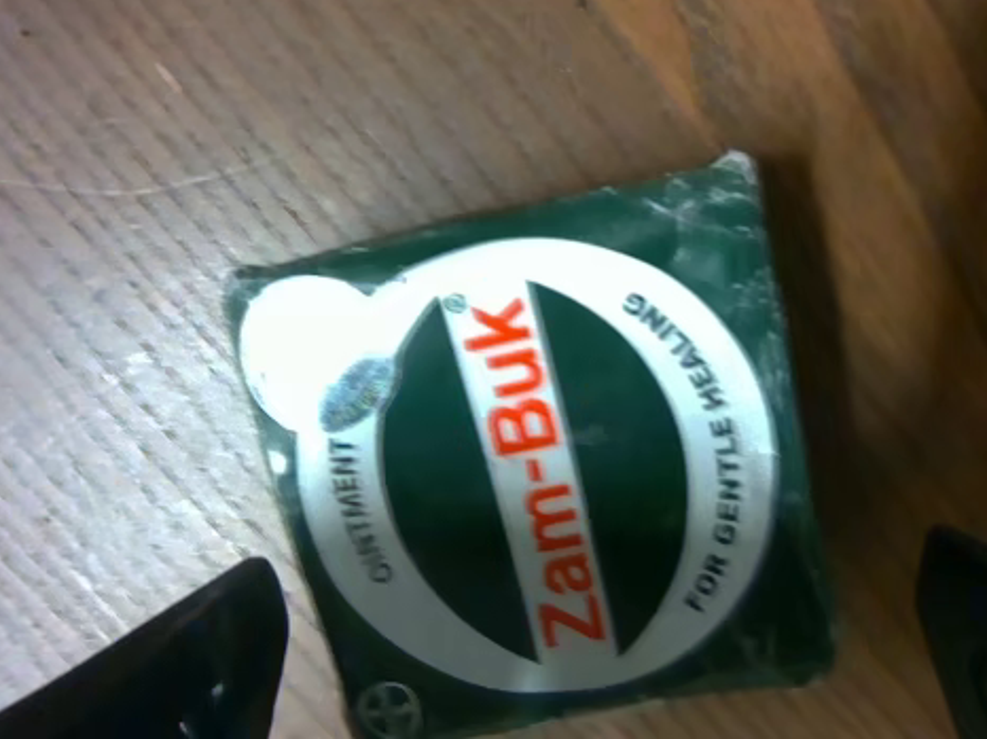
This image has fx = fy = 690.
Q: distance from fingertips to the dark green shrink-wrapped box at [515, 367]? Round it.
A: roughly 0.04 m
